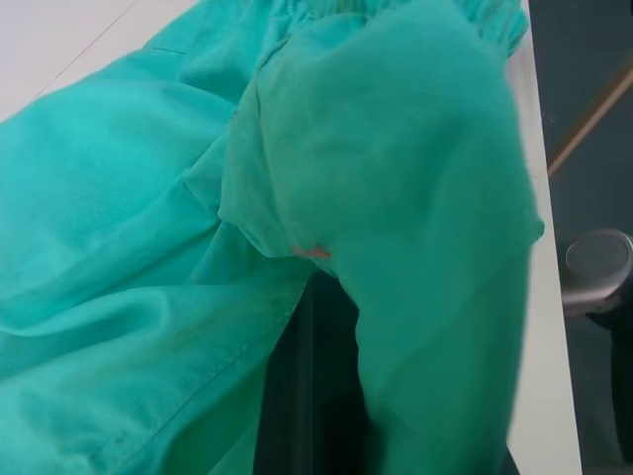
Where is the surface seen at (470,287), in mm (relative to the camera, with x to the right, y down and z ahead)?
(29, 9, 75)

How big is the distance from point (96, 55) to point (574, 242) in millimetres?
508

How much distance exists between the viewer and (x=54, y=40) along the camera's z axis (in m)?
0.32

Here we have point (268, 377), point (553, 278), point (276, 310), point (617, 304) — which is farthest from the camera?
point (617, 304)

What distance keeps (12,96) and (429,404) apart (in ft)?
1.13

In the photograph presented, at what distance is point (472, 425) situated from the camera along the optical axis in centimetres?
6.6

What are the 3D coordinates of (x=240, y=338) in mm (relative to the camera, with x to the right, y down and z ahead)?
(-18, 23, 91)

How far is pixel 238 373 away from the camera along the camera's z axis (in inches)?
3.51

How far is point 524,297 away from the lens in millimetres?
76

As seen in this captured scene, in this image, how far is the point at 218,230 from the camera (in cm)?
10.2

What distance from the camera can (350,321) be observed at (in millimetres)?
70

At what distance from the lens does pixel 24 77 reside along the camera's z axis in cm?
29.2

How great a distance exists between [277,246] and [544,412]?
0.595 feet

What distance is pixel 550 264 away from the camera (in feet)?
0.79

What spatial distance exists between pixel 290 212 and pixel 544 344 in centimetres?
19.8

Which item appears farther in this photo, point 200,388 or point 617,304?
point 617,304

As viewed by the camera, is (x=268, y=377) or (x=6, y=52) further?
(x=6, y=52)
